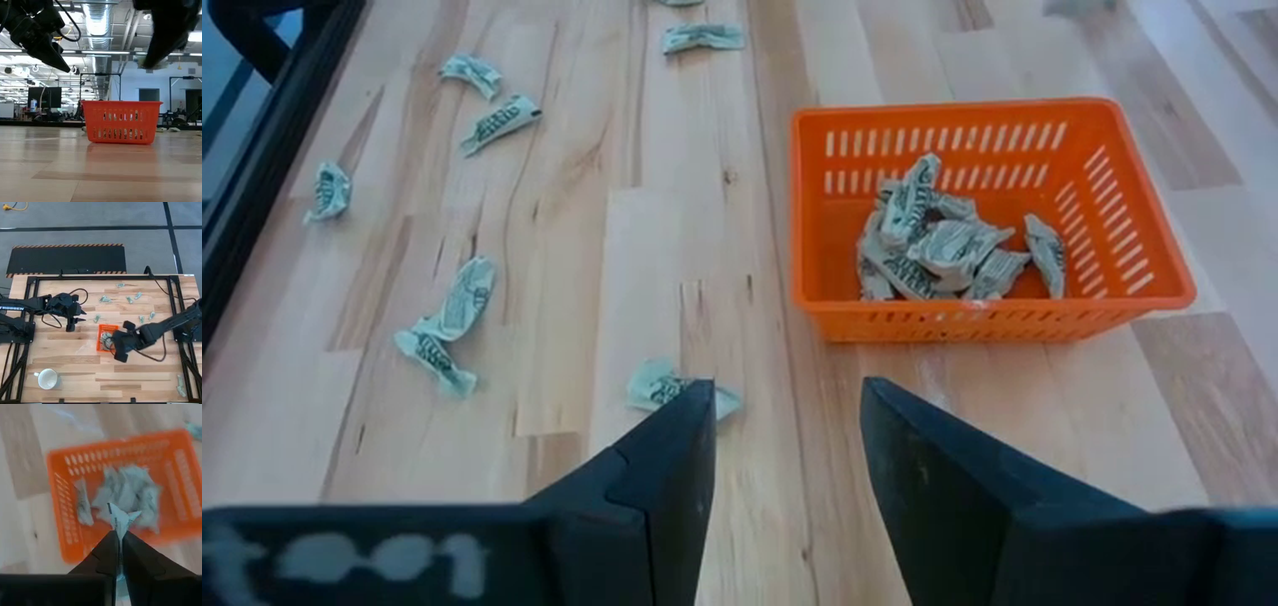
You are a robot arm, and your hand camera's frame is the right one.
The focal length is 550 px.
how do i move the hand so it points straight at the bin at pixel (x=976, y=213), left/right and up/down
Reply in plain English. Pointing the fingers straight at the bin at pixel (x=976, y=213) calls for a shift of 11.7 centimeters to the right and 0.3 centimeters up.
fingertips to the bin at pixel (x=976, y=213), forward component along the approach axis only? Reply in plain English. In the gripper's forward direction, the gap from the tips to the bin at pixel (x=976, y=213) measures 20.0 centimeters.
